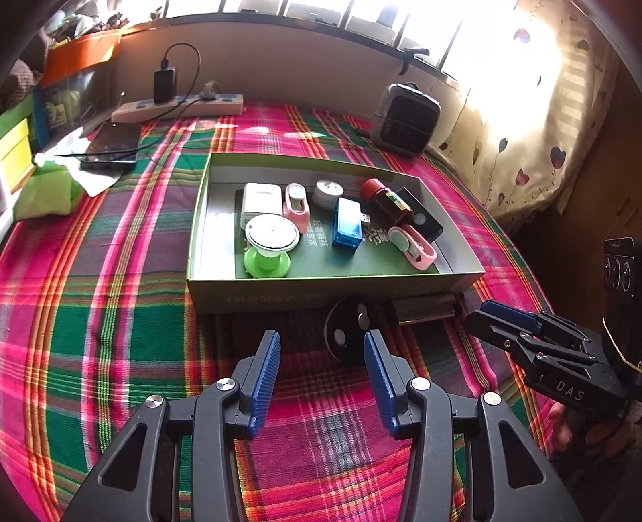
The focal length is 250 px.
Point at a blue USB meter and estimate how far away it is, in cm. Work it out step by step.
Location: (346, 233)
Edges: (333, 223), (361, 225)
Size in the image = √((361 - 333)² + (225 - 223)²) = 28 px
Real size ≈ 2.4 cm
Distance from the camera = focal length · real size / size in the image = 250 · 2.4 / 28 = 21.4 cm
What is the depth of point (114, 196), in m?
0.176
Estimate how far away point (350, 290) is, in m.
0.154
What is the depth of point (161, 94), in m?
0.282
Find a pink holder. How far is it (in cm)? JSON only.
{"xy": [417, 251], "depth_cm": 21.1}
